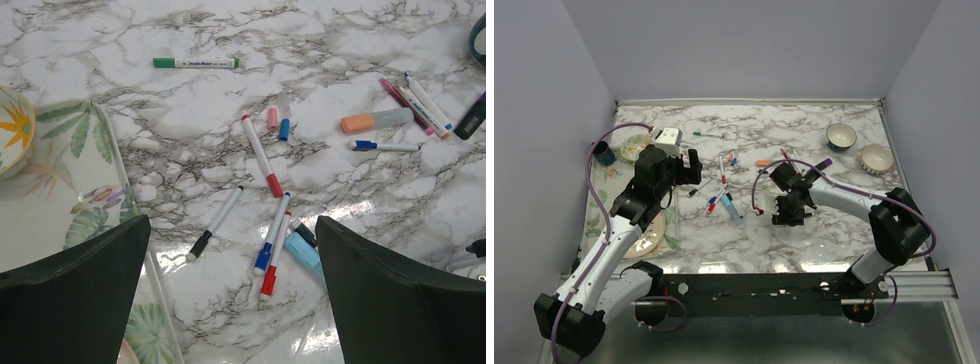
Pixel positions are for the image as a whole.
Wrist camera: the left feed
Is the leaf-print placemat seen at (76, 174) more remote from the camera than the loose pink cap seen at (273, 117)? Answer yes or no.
no
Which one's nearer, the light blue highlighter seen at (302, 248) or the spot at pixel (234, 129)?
the light blue highlighter seen at (302, 248)
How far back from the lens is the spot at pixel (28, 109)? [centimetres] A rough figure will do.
approx. 33 cm
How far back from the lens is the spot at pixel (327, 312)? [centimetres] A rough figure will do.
approx. 36 cm
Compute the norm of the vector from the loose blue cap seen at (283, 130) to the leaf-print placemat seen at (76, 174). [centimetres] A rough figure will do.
approx. 27 cm
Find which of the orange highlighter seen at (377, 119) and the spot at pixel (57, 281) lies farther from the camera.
the orange highlighter seen at (377, 119)
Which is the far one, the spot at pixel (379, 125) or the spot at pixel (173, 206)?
the spot at pixel (379, 125)
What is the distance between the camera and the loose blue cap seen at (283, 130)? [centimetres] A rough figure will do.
approx. 41 cm
